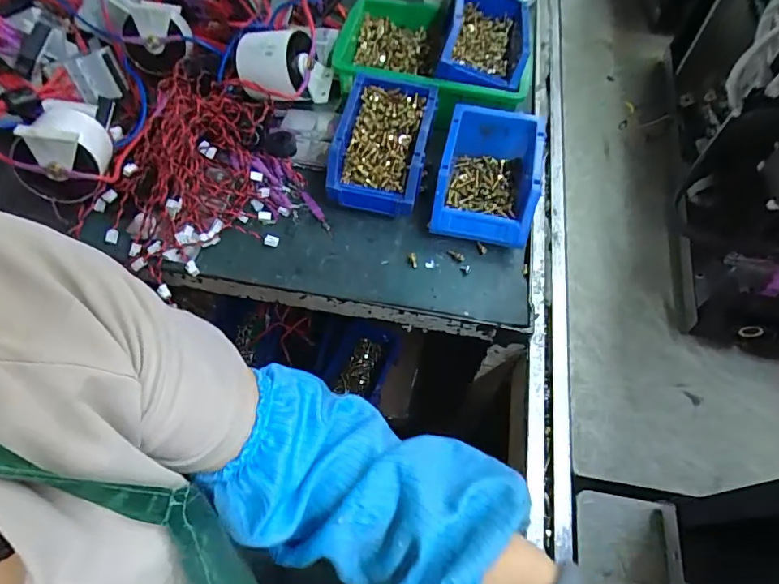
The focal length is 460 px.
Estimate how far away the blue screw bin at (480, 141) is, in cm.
54.7
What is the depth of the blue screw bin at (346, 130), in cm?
57.1
